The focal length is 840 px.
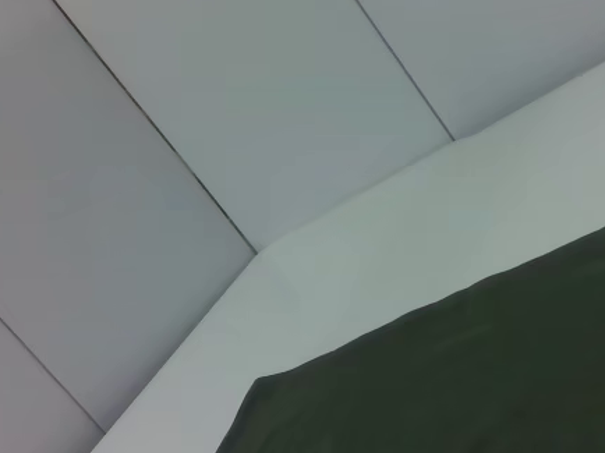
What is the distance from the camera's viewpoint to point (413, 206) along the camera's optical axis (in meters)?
0.976

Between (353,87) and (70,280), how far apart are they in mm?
452

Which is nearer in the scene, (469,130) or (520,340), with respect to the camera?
(520,340)

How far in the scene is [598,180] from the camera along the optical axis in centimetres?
67.8

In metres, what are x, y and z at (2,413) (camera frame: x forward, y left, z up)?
(1.008, 0.353, -0.220)

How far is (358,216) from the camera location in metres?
1.109

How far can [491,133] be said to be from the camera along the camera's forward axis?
102.7 centimetres

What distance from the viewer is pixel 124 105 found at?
127.9cm

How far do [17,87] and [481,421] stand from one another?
88.9 cm

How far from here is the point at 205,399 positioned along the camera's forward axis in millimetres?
895

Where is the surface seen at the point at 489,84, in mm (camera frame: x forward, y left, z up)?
(1033, -230, 174)

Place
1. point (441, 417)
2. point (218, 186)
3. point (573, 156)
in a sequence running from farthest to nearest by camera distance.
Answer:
point (218, 186)
point (573, 156)
point (441, 417)

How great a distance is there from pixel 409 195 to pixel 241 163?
1.085 feet

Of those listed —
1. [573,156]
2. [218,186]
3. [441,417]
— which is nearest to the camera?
[441,417]

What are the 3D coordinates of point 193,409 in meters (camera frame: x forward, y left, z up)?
(0.897, 0.116, -0.194)

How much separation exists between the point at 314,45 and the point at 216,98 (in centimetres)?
18.9

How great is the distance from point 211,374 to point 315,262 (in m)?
0.200

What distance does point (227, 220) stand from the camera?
134.1 cm

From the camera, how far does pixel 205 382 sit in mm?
945

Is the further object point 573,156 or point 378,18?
point 378,18

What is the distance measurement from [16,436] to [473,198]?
0.601m

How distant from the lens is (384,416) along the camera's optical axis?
0.579 metres
